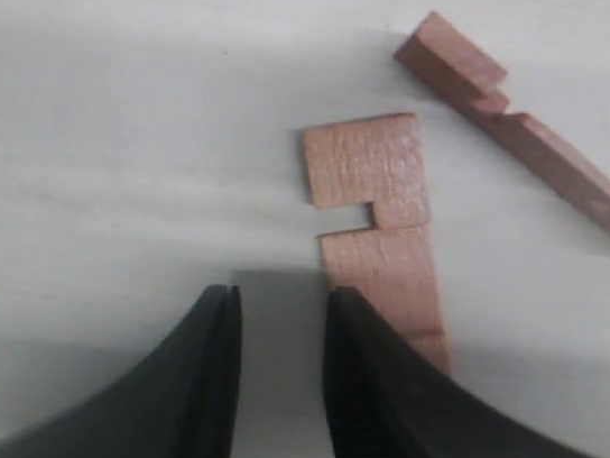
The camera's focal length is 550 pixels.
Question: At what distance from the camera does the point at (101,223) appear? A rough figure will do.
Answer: 130 mm.

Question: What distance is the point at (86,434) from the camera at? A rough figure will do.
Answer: 62 mm.

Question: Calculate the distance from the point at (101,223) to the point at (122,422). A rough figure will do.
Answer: 74 mm.

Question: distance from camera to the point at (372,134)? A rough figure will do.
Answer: 123 mm.

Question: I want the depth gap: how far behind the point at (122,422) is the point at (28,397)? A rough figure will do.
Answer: 72 mm.

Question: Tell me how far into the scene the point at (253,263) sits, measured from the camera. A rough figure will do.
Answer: 130 mm.

